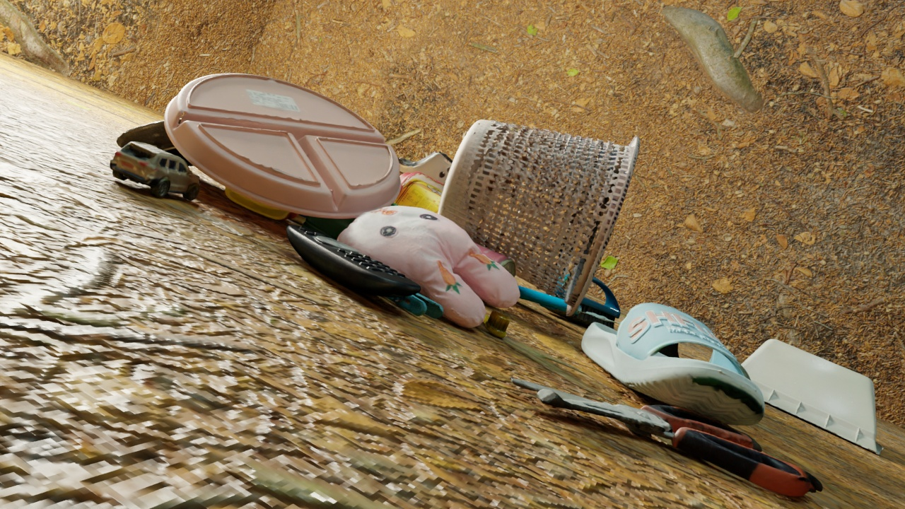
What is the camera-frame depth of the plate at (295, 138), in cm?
62.6
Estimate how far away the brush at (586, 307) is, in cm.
97.0
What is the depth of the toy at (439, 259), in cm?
54.8
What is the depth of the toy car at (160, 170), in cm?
53.2
